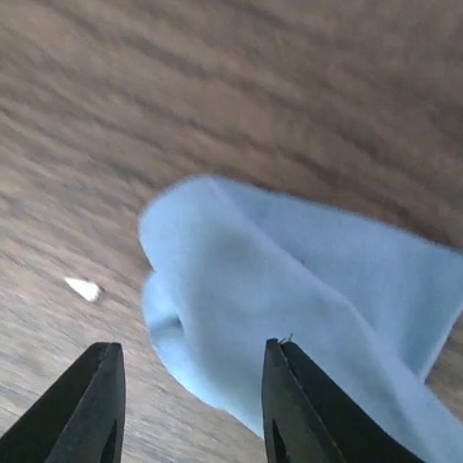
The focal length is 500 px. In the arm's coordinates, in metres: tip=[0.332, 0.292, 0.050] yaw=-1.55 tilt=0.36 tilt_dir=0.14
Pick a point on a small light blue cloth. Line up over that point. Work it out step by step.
Small light blue cloth: at (255, 264)
Spot straight below the gripper: (196, 333)
Offset right in the image: about 0.014 m
Offset up in the image: about 0.015 m
Image right, in the arm's axes = (cos(yaw), sin(yaw)) = (cos(-1.55), sin(-1.55)) = (0.021, -1.000)
Image up, in the arm's axes = (-sin(yaw), cos(yaw)) = (1.000, 0.021)
Move = offset right * image right + offset up * image up = 0.014 * (0.021, -1.000) + 0.015 * (1.000, 0.021) = (0.015, -0.014) m
New position = tip + move = (0.332, 0.292) + (0.015, -0.014) = (0.347, 0.278) m
Distance to move = sqrt(0.015^2 + (-0.014)^2) = 0.021 m
Lined up already (within 0.02 m)? 0.021 >= 0.02, so no
